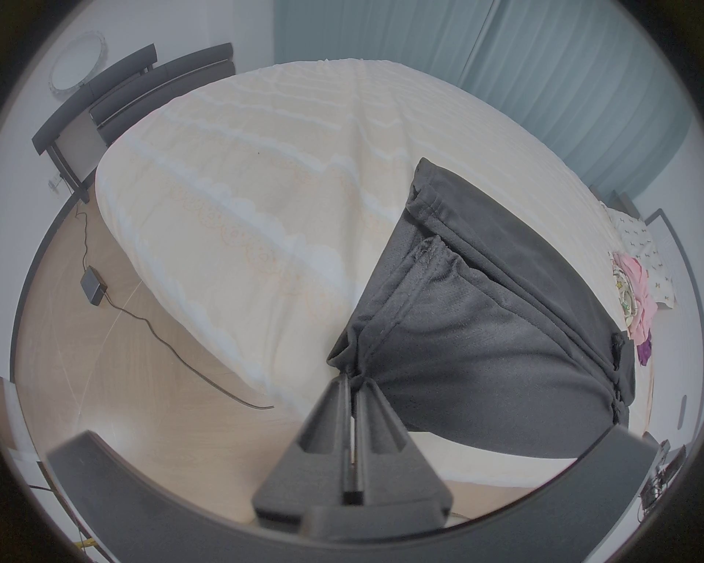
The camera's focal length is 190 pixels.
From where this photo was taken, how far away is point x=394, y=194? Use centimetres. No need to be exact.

15cm

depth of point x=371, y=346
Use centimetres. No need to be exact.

10cm

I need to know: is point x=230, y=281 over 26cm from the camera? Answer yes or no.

no

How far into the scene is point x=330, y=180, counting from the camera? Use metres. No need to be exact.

0.13m

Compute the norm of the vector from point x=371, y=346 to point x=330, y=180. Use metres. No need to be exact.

0.11m

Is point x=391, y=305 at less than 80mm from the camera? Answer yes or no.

no

